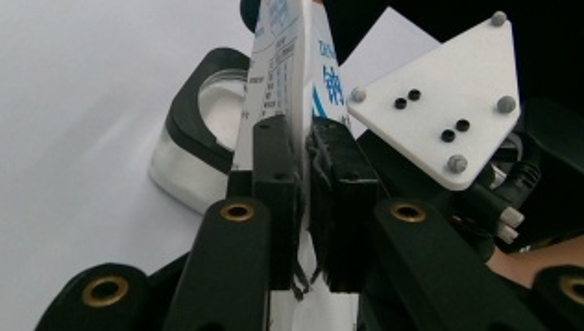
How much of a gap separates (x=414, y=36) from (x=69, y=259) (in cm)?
43.9

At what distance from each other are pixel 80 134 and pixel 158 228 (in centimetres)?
8.4

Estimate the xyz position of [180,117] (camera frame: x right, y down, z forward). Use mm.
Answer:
(-59, -25, 206)

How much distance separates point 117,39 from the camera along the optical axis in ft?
1.00

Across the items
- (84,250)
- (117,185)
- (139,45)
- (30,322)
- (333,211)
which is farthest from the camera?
(139,45)

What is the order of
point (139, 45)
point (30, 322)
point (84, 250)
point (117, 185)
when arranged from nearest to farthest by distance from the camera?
point (30, 322), point (84, 250), point (117, 185), point (139, 45)

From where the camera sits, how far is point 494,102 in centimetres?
14.0

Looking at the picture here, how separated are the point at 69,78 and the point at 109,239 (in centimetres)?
12.3

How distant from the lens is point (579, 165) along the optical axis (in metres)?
0.41

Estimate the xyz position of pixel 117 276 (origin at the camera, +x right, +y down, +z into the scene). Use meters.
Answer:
(-0.027, 0.017, 0.061)

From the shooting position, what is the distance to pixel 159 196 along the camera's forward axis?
267 mm

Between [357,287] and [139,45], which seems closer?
[357,287]

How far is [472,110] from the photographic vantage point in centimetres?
13.9

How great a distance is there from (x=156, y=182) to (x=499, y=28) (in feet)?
0.69

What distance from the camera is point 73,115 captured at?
0.26 m

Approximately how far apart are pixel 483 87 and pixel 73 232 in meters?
0.23

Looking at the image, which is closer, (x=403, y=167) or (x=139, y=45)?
(x=403, y=167)

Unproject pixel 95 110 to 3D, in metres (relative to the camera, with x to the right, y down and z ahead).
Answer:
(-0.140, -0.039, 0.272)

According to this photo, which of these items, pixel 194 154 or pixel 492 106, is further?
pixel 194 154

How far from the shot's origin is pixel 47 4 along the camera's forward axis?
0.29 meters

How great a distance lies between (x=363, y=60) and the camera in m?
0.43

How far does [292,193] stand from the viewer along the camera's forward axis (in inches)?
3.28

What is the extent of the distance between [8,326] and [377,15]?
0.854 feet
